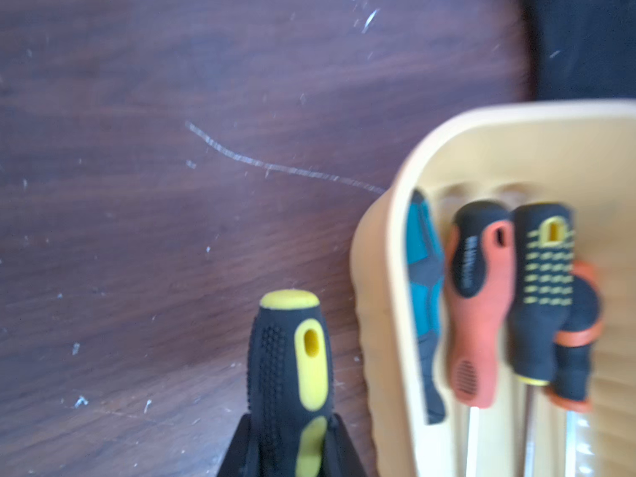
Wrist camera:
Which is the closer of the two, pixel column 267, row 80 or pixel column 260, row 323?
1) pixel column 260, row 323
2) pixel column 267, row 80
1
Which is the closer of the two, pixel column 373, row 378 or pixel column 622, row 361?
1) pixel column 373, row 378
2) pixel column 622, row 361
1
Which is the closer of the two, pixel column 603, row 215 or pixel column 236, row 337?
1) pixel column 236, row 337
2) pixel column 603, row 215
1
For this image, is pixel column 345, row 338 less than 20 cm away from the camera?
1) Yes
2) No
1
